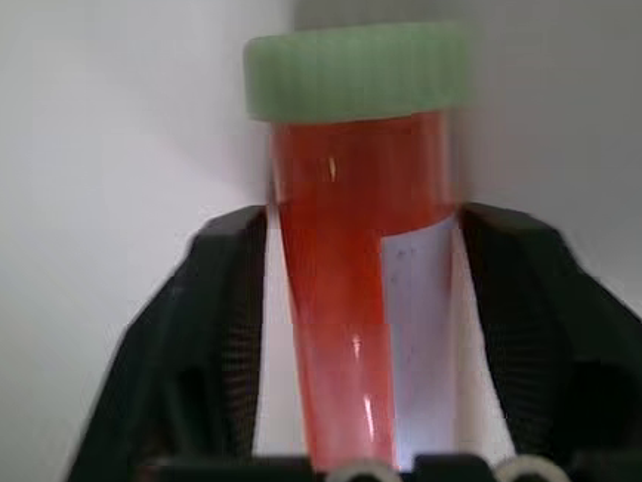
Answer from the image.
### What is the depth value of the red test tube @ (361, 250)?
9.6 centimeters

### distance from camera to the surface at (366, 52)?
8.4 centimeters

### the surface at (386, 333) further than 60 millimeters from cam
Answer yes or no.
Yes

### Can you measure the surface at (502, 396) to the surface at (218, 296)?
5.0 centimeters

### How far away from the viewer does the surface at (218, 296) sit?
7.4 centimeters

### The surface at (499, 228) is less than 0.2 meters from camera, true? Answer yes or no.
Yes

